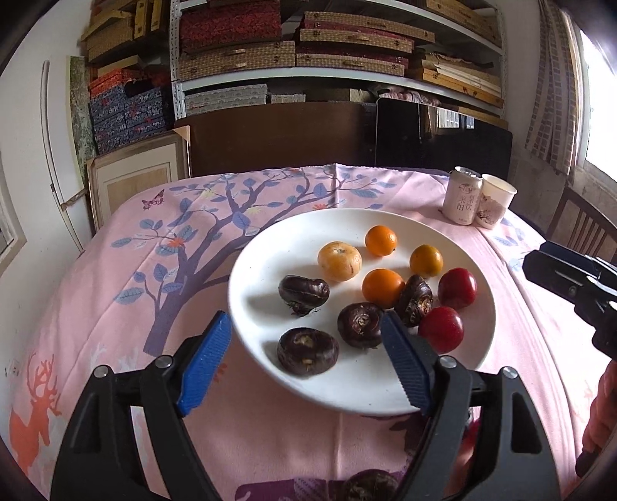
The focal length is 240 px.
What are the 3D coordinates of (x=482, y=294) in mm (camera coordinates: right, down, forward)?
(176, 40, 184)

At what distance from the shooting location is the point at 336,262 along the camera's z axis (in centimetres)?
22.0

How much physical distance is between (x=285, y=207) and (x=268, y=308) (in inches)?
8.42

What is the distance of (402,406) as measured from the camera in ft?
0.364

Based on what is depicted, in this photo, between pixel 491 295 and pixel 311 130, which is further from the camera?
pixel 311 130

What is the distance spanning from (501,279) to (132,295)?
46.7cm

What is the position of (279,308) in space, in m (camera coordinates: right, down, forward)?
(-0.023, 0.050, 0.209)

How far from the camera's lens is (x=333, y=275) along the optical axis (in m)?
0.224

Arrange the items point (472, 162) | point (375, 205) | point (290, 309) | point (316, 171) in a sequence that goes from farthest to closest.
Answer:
1. point (472, 162)
2. point (316, 171)
3. point (375, 205)
4. point (290, 309)

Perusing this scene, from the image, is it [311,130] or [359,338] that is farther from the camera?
[311,130]

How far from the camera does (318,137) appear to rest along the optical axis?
3.261ft

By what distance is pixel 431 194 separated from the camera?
0.433 meters

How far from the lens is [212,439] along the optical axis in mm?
121

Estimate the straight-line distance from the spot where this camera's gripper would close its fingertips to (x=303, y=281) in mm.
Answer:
58

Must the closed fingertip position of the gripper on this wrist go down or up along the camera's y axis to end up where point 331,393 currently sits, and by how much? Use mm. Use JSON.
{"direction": "down", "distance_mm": 52}

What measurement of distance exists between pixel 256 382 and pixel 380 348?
10.2 cm

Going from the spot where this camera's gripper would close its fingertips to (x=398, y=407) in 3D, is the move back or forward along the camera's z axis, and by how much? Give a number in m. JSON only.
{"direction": "back", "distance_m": 0.020}

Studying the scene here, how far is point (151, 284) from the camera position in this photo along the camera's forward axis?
0.238m

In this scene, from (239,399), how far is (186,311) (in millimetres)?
110

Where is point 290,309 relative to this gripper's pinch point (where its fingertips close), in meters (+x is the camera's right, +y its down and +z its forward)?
(-0.013, 0.015, 0.079)

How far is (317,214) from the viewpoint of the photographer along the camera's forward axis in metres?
0.300

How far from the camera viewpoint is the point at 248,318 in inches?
7.04

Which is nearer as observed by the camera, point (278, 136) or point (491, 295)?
point (491, 295)

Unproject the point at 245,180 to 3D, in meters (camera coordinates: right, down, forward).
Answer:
(-0.122, -0.150, 0.460)

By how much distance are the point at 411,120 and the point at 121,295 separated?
1184mm

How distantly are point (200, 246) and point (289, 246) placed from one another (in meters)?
0.125

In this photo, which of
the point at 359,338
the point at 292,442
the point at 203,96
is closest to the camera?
the point at 292,442
